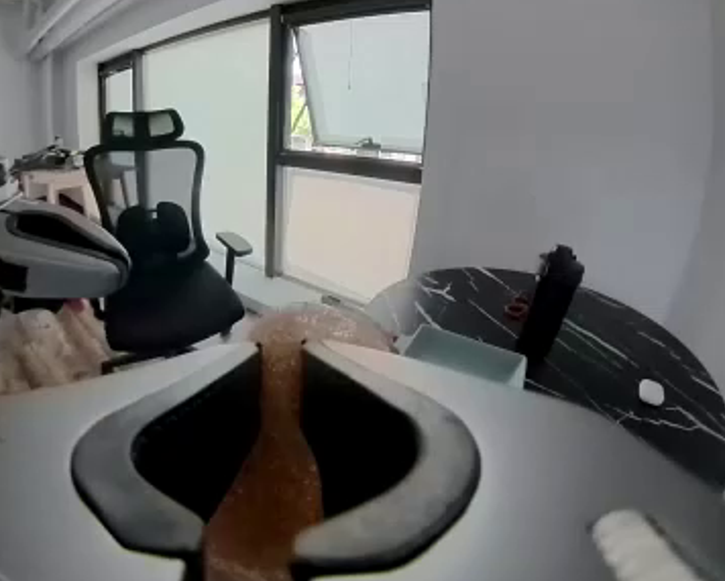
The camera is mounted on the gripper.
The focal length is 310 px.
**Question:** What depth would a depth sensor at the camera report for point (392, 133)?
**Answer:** 1476 millimetres

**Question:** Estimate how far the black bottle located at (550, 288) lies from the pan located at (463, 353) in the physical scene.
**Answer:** 191 millimetres

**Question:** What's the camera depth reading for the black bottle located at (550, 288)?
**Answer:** 553 millimetres

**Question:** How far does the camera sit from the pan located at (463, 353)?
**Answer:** 592 millimetres

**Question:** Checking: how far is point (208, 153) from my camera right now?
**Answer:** 1815 millimetres

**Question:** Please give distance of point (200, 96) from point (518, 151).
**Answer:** 1967 millimetres

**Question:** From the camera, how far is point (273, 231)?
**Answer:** 1820 millimetres

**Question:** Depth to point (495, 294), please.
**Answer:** 829 millimetres

